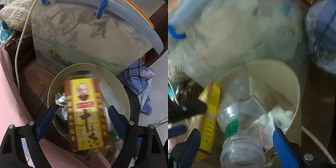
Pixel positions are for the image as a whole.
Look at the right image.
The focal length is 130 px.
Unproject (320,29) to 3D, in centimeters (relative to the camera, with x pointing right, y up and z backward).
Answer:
(22.1, 17.7, -34.9)

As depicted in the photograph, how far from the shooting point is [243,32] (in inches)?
9.00

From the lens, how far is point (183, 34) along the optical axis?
231mm

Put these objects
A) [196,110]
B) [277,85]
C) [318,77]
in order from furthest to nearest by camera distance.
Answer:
[318,77], [277,85], [196,110]

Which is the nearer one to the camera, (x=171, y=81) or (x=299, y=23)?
(x=299, y=23)

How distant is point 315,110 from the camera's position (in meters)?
0.34

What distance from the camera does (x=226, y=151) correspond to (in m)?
0.10

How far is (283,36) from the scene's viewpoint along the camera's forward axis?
0.26m

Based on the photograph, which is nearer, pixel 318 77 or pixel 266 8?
pixel 266 8

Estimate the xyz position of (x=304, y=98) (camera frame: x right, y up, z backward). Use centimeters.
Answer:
(16.3, -4.3, -38.3)

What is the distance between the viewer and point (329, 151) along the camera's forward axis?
26.4 cm

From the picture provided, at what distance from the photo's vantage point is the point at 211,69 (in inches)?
13.85

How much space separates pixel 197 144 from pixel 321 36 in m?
0.44

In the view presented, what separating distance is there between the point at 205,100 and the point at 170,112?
102 millimetres

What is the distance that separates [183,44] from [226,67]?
0.437 feet

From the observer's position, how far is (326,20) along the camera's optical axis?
1.051 feet

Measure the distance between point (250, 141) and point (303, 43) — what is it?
37.8cm
